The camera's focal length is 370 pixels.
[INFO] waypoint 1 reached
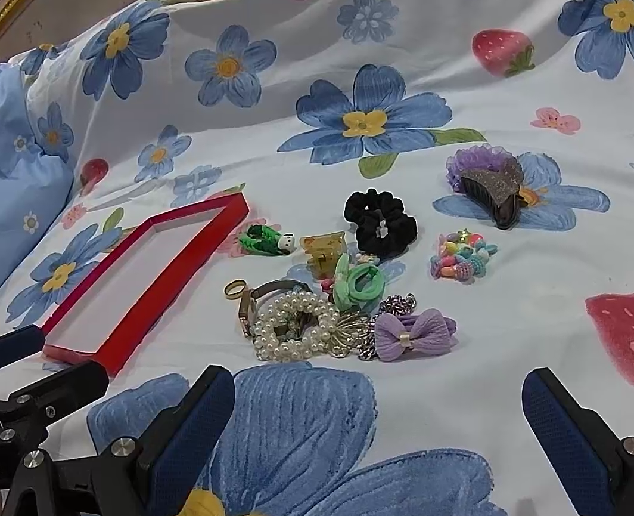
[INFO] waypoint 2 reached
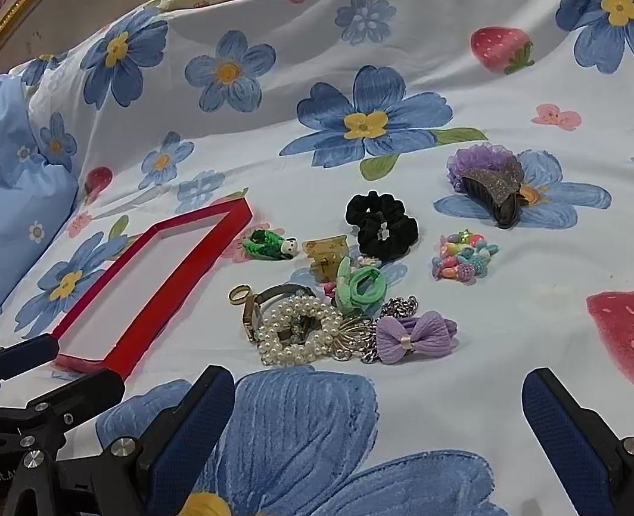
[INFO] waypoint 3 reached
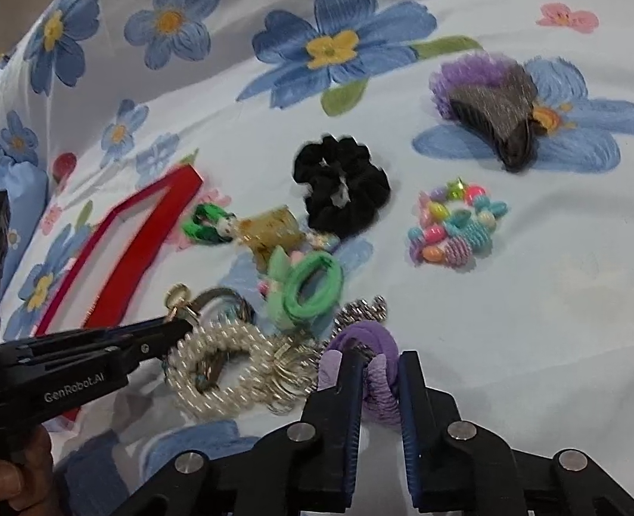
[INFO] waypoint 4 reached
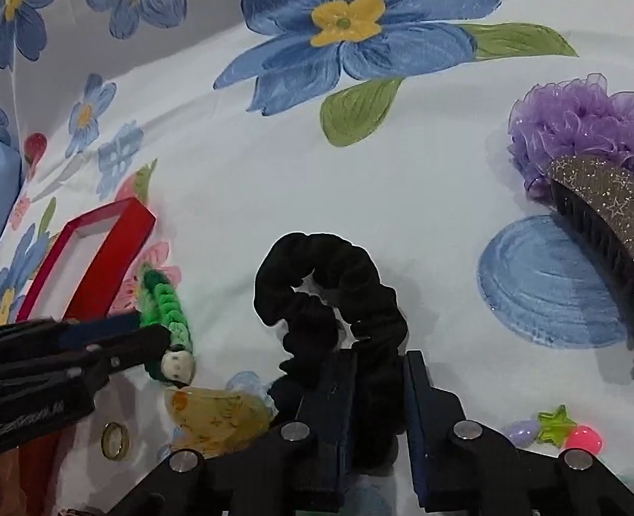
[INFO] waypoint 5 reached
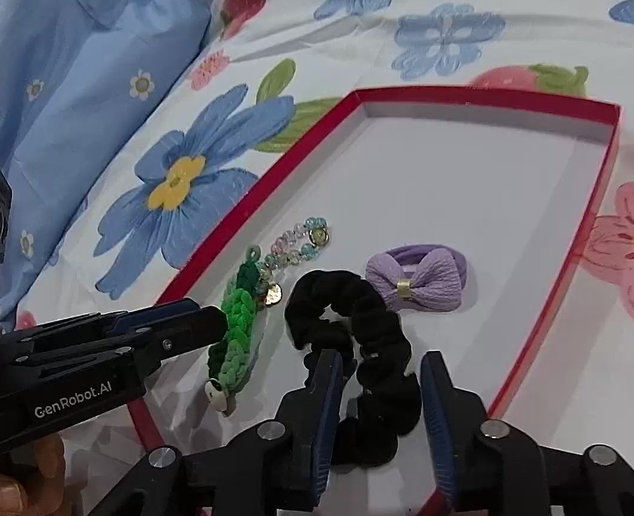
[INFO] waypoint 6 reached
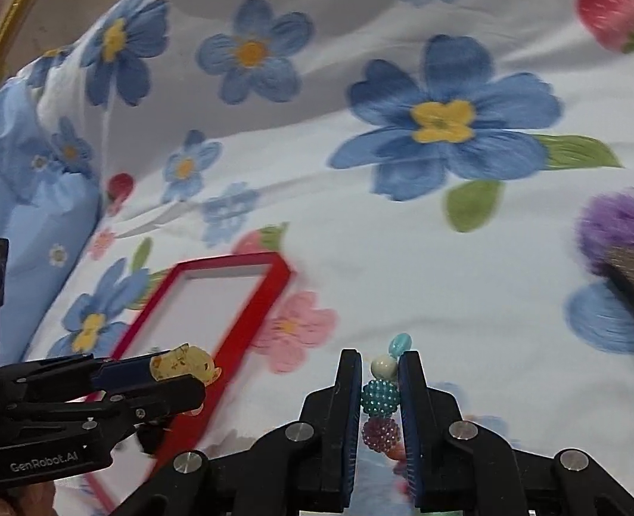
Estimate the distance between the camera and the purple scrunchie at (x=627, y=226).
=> 7.2 inches
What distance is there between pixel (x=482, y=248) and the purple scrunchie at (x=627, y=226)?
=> 4.5 inches
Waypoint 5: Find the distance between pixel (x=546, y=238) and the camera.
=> 5.9 inches
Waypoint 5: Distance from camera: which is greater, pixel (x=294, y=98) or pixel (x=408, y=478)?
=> Pixel (x=294, y=98)
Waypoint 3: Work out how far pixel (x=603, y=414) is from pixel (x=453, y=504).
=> 2.8 inches
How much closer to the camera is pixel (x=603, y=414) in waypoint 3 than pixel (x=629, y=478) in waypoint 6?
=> 0.9 inches
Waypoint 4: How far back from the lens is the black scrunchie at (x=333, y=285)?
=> 5.4 inches
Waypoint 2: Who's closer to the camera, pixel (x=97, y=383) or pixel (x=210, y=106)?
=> Pixel (x=97, y=383)
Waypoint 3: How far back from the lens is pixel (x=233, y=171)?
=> 14.4 inches
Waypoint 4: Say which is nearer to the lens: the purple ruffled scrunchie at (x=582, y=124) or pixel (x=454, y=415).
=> Pixel (x=454, y=415)
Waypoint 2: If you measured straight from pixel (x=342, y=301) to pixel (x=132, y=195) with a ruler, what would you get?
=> 25.2 inches
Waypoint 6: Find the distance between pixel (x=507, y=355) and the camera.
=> 7.7 inches
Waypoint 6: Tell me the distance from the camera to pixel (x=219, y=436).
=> 10.2 inches
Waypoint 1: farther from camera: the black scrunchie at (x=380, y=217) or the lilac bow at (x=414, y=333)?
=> The black scrunchie
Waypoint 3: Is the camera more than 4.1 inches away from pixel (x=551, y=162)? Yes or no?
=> Yes
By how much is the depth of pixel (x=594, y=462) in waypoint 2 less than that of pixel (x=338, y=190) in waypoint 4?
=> 5.4 inches
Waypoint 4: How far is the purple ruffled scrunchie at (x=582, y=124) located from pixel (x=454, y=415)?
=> 5.0 inches
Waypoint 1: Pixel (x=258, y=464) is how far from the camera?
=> 6.8 inches
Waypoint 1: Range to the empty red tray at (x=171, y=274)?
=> 14.2 inches
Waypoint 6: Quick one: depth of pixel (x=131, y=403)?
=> 6.3 inches
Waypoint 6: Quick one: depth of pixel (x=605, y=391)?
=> 5.7 inches
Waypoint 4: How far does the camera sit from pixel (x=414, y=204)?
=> 6.4 inches
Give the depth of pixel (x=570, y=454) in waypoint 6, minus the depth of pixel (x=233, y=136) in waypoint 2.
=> -24.7 inches
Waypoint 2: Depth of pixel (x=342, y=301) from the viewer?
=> 10.2 inches
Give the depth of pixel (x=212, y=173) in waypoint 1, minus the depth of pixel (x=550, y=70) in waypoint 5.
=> 16.7 inches
